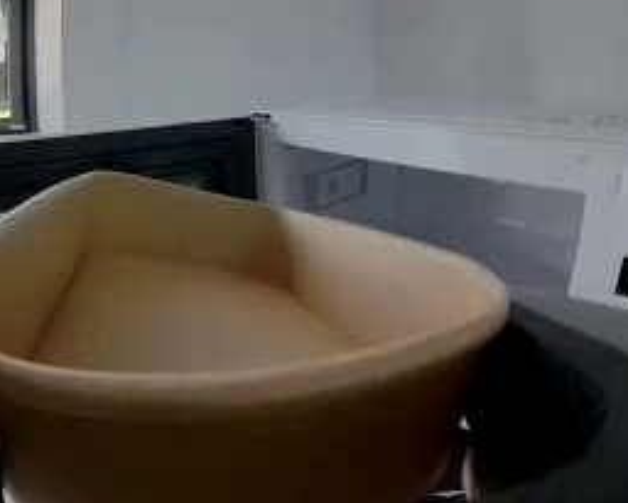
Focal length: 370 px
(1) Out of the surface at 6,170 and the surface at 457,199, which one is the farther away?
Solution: the surface at 457,199
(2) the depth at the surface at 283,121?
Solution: 13.5 inches
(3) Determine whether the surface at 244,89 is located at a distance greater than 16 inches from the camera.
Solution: yes
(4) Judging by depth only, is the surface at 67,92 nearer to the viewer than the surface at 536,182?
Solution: no
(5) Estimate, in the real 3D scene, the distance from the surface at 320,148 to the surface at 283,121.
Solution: 2.0 inches
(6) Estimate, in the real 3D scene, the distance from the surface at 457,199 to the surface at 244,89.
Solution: 21.1 inches
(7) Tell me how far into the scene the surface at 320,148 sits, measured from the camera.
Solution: 12.7 inches
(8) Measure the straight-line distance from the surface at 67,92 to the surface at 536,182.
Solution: 25.0 inches
